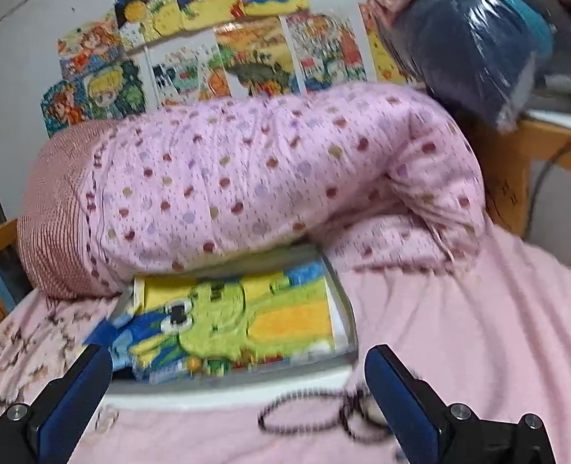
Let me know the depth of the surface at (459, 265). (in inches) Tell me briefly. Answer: Looks like 15.4 inches.
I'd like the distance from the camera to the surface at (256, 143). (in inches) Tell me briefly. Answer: I'd estimate 18.2 inches.
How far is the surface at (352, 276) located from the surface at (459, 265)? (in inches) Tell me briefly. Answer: The distance is about 6.6 inches.
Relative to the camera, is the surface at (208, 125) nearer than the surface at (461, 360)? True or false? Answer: False
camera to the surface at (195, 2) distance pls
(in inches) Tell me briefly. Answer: The camera is 35.1 inches from the surface at (195, 2).
